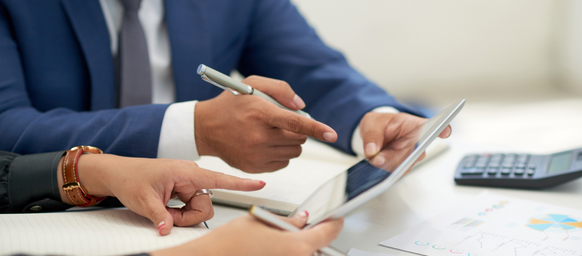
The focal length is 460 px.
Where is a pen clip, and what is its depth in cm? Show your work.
Location: (219, 84)
Edge pixels: (200, 76), (238, 94)
Size in pixels = √((238 − 200)² + (94 − 76)²) = 42 px
Real size ≈ 4.5 cm
Distance = focal length × real size / size in pixels = 460 × 4.5 / 42 = 49.3 cm
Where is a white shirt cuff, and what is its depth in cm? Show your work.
Location: (178, 133)
Edge pixels: (176, 159), (181, 102)
Size in pixels = √((181 − 176)² + (159 − 102)²) = 57 px
Real size ≈ 7.2 cm
Distance = focal length × real size / size in pixels = 460 × 7.2 / 57 = 58.1 cm
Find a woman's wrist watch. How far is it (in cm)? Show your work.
Location: (73, 177)
Edge pixels: (74, 147), (80, 206)
Size in pixels = √((80 − 74)² + (206 − 147)²) = 59 px
Real size ≈ 6.5 cm
Distance = focal length × real size / size in pixels = 460 × 6.5 / 59 = 50.7 cm
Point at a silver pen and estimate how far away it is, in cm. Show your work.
Location: (237, 86)
Edge pixels: (197, 70), (310, 117)
Size in pixels = √((310 − 197)² + (117 − 70)²) = 122 px
Real size ≈ 13.6 cm
Distance = focal length × real size / size in pixels = 460 × 13.6 / 122 = 51.3 cm
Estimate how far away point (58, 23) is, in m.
0.743
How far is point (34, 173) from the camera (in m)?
0.492
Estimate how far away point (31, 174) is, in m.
0.491
